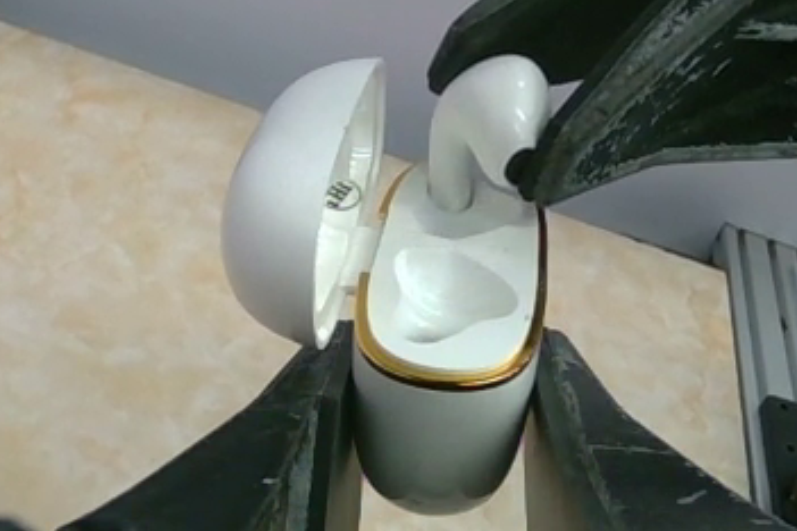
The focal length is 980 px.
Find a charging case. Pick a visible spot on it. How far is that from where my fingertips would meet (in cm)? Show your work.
Where the fingertips would meet: pixel (438, 354), depth ≈ 14.9 cm
Charging case: pixel (432, 273), depth ≈ 12.2 cm
Forward = object depth − fingertip depth = 12.2 − 14.9 = -2.7 cm
Right of the fingertips ≈ -0.1 cm
Down from the fingertips ≈ -1.4 cm
Distance = √(forward² + right² + down²) = √((-2.7)² + (-0.1)² + (-1.4)²) = 3.0 cm
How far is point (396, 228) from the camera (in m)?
0.127
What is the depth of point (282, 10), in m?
0.843
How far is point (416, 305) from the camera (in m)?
0.118
